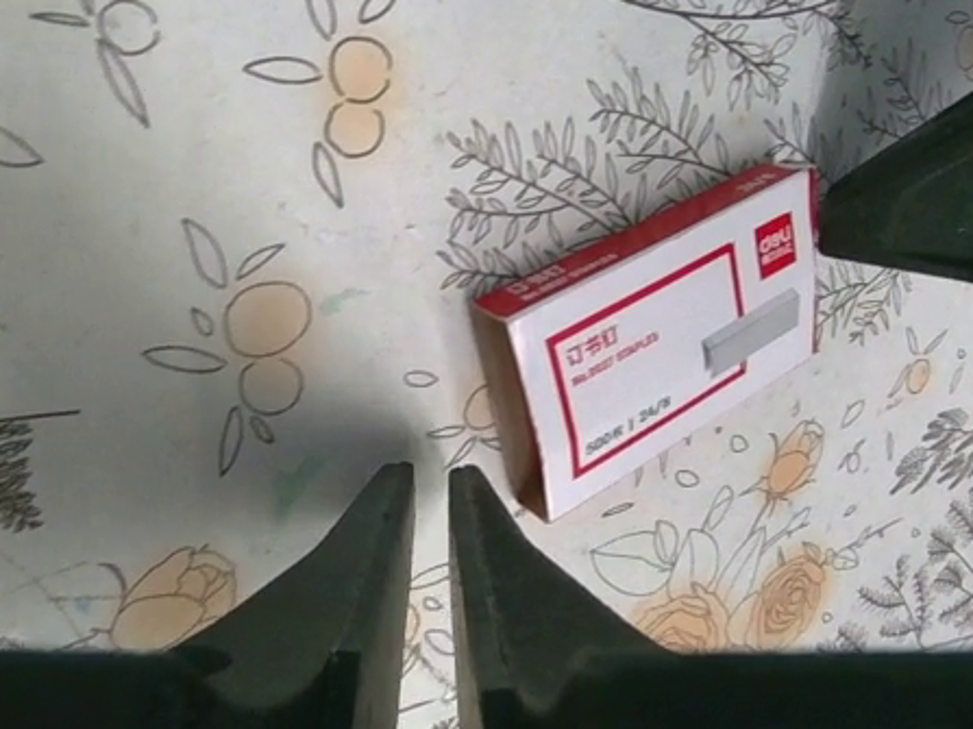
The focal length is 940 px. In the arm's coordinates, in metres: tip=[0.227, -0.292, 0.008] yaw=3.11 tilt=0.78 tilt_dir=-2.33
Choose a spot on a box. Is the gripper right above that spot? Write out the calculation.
Box: at (654, 329)
Going straight down, the gripper lands at: (416, 471)
Error right in the picture ≈ 0.040 m
Error up in the picture ≈ 0.020 m
Picture right, in the arm's axes = (cos(yaw), sin(yaw)) = (cos(3.11), sin(3.11)) = (-1.000, 0.032)
Picture up, in the arm's axes = (-sin(yaw), cos(yaw)) = (-0.032, -1.000)
Move = error right * picture right + error up * picture up = 0.040 * (-1.000, 0.032) + 0.020 * (-0.032, -1.000) = (-0.041, -0.019) m
New position = tip + move = (0.227, -0.292) + (-0.041, -0.019) = (0.186, -0.311) m
Distance to move = sqrt((-0.041)^2 + (-0.019)^2) = 0.045 m
Lined up (within 0.02 m)? 0.045 >= 0.02, so no
